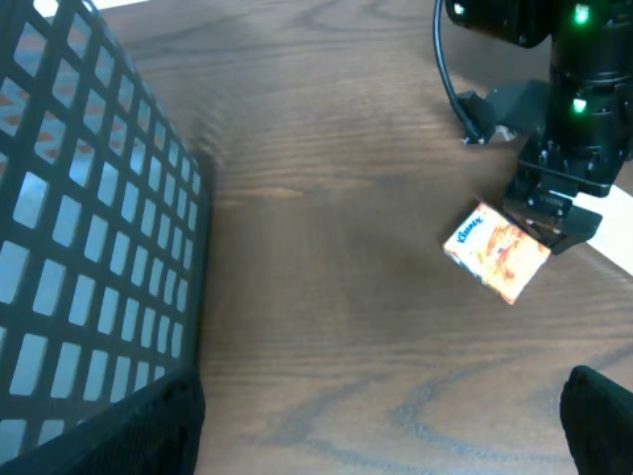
In the photo, the grey basket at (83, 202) is found to the left of the gripper.
The forward distance from the fingertips along the gripper's axis to the grey basket is 6 inches.
